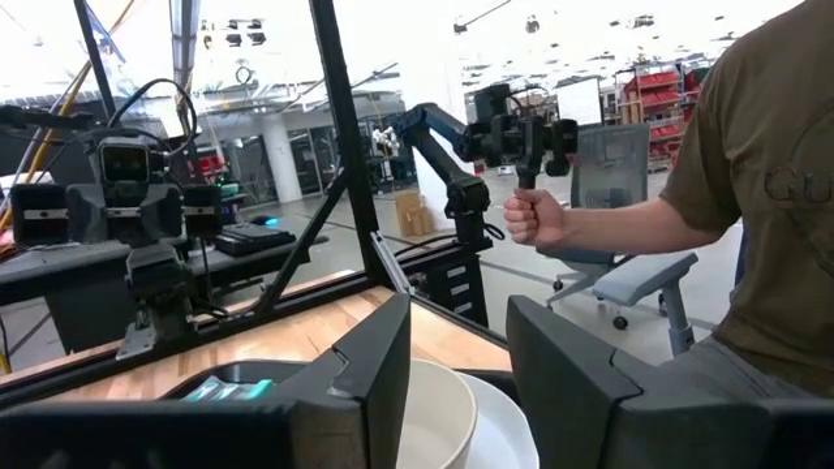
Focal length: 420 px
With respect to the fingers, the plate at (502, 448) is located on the right.
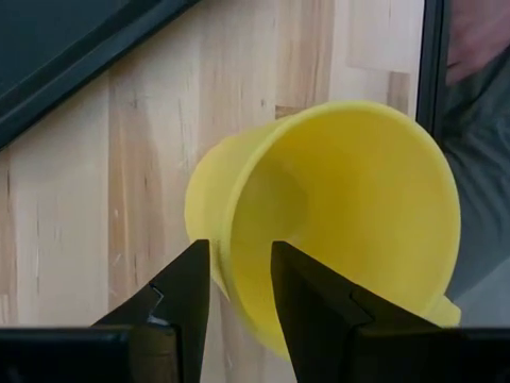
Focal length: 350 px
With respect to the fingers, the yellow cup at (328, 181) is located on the right.
